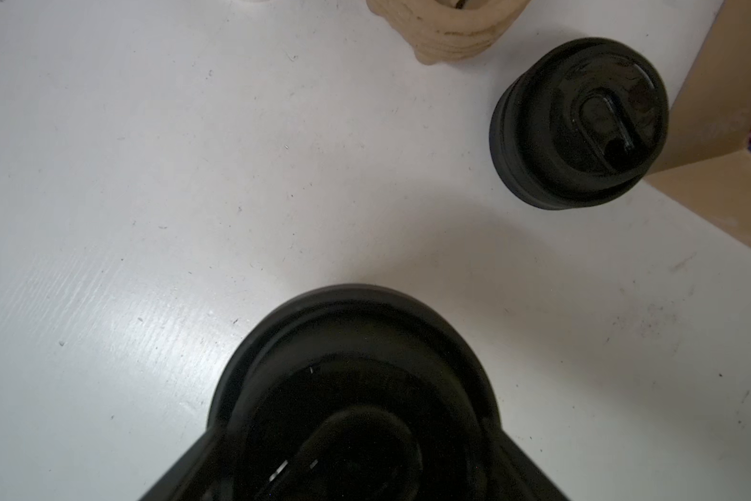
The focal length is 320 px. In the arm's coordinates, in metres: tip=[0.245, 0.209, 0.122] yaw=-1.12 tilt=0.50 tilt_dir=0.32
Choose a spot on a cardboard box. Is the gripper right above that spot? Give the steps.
Cardboard box: pixel (706, 171)
Spot straight below the gripper: (337, 345)
Gap right in the image ≈ 0.213 m
Gap up in the image ≈ 0.099 m
Image right, in the arm's axes = (cos(yaw), sin(yaw)) = (cos(-1.12), sin(-1.12)) = (0.436, -0.900)
Image up, in the arm's axes = (-sin(yaw), cos(yaw)) = (0.900, 0.436)
Move = gap right · image right + gap up · image up = 0.213 · (0.436, -0.900) + 0.099 · (0.900, 0.436) = (0.182, -0.149) m
Goal = tip + move = (0.245, 0.209) + (0.182, -0.149) = (0.427, 0.060) m
Distance to move = √(0.182² + (-0.149)²) = 0.235 m
Lined up (within 0.02 m)? 0.235 ≥ 0.02, so no
